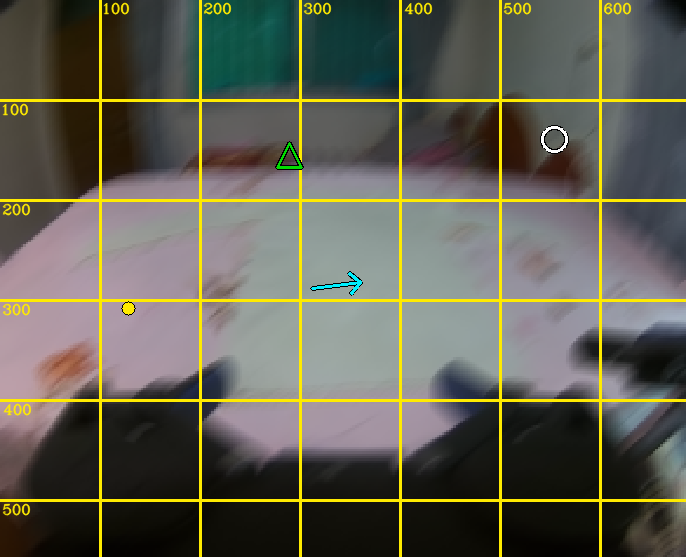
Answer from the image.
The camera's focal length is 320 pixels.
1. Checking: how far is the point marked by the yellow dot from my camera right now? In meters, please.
0.39 m.
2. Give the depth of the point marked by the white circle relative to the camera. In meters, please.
1.22 m.
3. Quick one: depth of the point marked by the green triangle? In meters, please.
2.12 m.
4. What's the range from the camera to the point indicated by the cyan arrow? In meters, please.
0.47 m.
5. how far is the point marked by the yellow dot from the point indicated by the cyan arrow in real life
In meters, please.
0.35 m.
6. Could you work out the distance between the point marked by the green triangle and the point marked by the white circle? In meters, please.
1.72 m.
